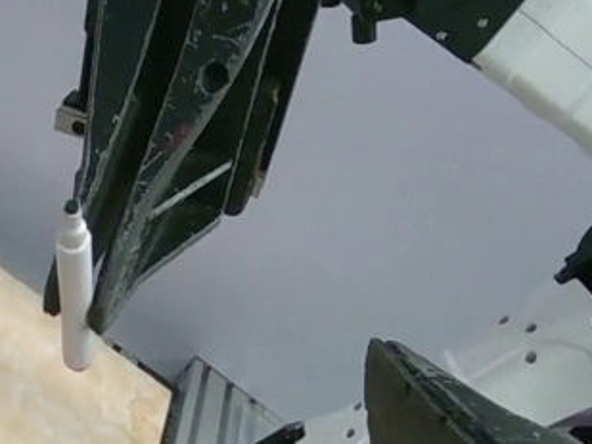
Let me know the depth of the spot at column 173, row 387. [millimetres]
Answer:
828 millimetres
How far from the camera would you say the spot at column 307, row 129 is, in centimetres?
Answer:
76.1 centimetres
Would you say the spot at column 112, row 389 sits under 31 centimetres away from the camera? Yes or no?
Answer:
no
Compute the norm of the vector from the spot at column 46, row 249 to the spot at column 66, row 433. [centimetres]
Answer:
24.1 centimetres
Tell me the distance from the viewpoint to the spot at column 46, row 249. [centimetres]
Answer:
80.3 centimetres
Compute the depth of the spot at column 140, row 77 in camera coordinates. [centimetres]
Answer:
24.4 centimetres
